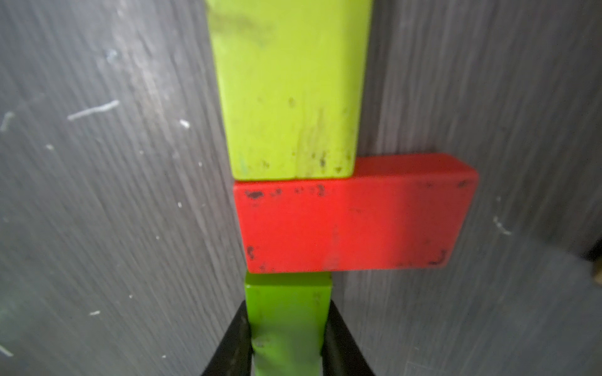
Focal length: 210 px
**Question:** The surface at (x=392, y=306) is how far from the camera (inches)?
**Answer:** Around 3.8 inches.

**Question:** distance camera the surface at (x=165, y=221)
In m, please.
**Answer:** About 0.076 meters from the camera.

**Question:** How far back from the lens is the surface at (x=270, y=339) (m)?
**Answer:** It's about 0.081 meters away.

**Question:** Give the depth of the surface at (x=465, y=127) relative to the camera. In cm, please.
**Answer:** Its depth is about 6.1 centimeters.

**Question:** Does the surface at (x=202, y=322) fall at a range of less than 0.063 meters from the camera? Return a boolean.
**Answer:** False

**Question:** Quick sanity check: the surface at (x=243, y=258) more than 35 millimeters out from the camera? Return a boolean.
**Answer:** True

